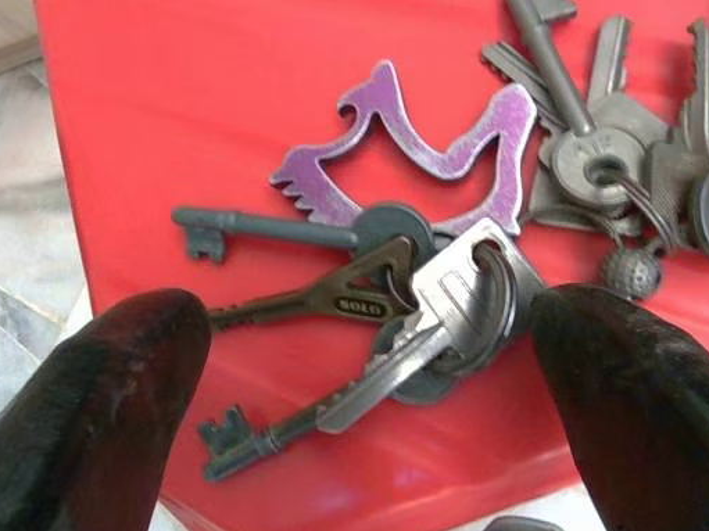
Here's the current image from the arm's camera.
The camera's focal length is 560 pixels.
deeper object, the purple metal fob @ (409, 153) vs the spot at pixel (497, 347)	the purple metal fob @ (409, 153)
